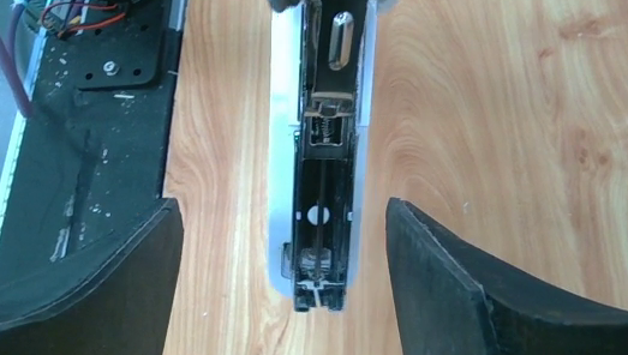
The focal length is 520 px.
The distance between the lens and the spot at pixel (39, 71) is 15.7 in.
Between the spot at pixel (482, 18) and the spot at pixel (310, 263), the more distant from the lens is the spot at pixel (482, 18).
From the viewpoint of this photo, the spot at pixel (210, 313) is 12.7 in away.
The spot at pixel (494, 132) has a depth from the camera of 13.0 in.
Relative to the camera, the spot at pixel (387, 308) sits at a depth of 12.1 in.
